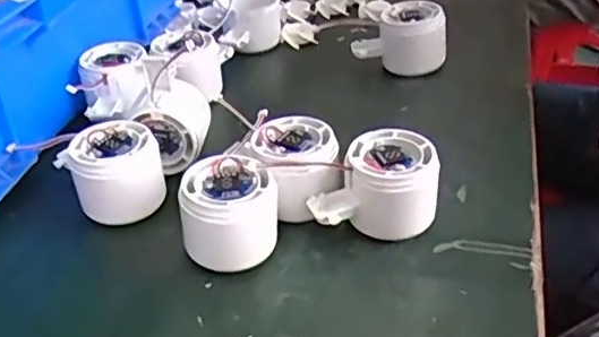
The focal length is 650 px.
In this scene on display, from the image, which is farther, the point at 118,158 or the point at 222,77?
the point at 222,77

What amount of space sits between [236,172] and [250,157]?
0.058 ft

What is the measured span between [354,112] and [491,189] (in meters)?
0.14

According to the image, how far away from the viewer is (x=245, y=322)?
14.37 inches

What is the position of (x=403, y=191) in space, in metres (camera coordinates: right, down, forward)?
(0.062, 0.014, 0.385)

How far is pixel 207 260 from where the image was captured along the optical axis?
393 millimetres

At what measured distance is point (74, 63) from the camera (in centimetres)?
53.6

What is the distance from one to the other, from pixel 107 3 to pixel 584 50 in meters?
1.64

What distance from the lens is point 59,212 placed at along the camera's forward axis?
0.46 m

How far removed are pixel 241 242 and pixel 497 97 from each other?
302 millimetres

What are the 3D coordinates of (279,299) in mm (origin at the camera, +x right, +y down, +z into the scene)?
(-12, 76, 377)

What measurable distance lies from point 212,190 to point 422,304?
139 mm

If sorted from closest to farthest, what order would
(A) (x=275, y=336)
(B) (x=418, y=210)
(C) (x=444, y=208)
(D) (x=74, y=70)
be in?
(A) (x=275, y=336) < (B) (x=418, y=210) < (C) (x=444, y=208) < (D) (x=74, y=70)

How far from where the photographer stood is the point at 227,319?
36.7 centimetres

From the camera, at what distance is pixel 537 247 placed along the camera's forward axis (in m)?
0.41

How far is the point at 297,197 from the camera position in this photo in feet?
1.37

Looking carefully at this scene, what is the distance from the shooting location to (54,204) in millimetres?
459

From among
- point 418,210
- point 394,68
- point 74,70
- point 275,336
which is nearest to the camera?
point 275,336

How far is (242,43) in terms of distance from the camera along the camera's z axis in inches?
24.23

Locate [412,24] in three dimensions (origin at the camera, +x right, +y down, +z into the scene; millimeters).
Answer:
(98, -125, 562)

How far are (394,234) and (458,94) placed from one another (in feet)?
0.69

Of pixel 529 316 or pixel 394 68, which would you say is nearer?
pixel 529 316
